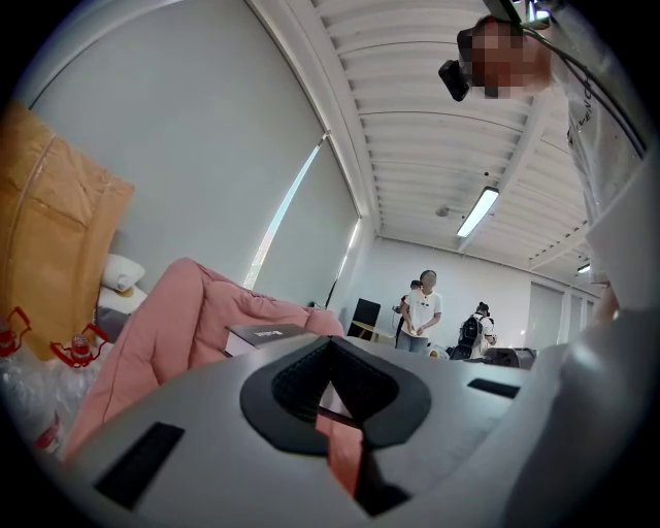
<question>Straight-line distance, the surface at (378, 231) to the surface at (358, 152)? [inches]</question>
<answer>Approx. 84.9 inches.</answer>
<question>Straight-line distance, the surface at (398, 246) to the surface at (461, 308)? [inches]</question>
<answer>Approx. 76.2 inches.</answer>
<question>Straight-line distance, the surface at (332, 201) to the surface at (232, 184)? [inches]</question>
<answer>Approx. 52.2 inches.</answer>
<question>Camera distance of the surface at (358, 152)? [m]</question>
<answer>Approx. 1.739 meters.</answer>
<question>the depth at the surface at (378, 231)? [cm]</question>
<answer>Approx. 361.2 centimeters.</answer>
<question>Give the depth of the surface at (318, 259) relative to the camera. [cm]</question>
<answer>Approx. 194.7 centimeters.</answer>
